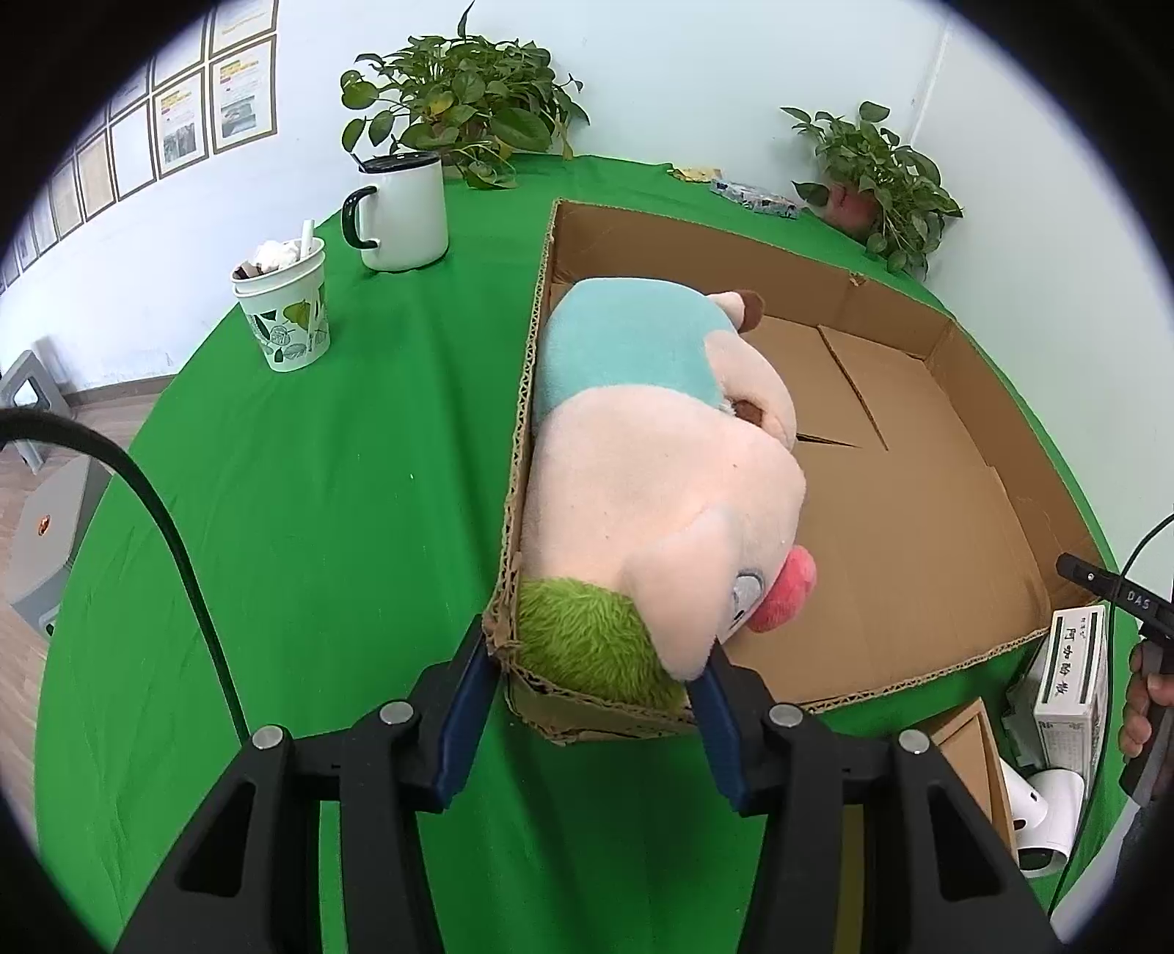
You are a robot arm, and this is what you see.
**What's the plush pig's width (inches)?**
3.2

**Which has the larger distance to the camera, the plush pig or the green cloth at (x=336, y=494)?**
green cloth

